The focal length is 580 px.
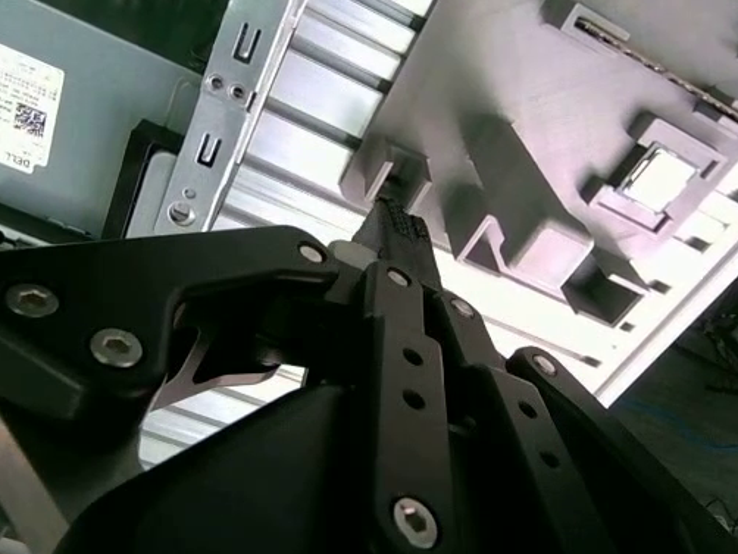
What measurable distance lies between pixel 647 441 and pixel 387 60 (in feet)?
5.807

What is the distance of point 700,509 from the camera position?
0.310ft

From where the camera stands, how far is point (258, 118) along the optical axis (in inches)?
13.73

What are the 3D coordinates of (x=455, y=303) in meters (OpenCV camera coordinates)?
(0.019, 0.006, 0.130)

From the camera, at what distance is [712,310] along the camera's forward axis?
56.64 inches

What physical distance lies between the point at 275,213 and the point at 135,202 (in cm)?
19.5

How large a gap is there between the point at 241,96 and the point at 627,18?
0.250 meters

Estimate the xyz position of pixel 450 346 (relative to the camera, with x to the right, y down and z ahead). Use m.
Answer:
(0.016, 0.014, 0.116)

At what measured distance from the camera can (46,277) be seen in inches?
3.10

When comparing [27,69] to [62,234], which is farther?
[62,234]

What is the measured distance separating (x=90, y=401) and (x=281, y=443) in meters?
0.024

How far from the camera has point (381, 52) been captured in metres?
0.339

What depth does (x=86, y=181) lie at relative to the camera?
20.9 centimetres

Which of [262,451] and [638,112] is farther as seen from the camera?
[638,112]

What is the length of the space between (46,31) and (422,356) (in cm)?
16.9

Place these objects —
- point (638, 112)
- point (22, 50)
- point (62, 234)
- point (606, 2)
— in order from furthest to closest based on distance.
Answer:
point (638, 112) > point (606, 2) > point (62, 234) > point (22, 50)

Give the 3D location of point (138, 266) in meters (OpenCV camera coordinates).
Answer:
(-0.036, -0.002, 0.090)

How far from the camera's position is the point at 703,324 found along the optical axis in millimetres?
1419

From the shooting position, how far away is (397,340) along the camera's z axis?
0.098 metres

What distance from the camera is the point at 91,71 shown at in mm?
189

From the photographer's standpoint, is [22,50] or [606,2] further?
[606,2]

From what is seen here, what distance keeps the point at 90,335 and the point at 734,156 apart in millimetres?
408

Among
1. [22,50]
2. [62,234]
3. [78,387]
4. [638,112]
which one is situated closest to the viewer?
[78,387]
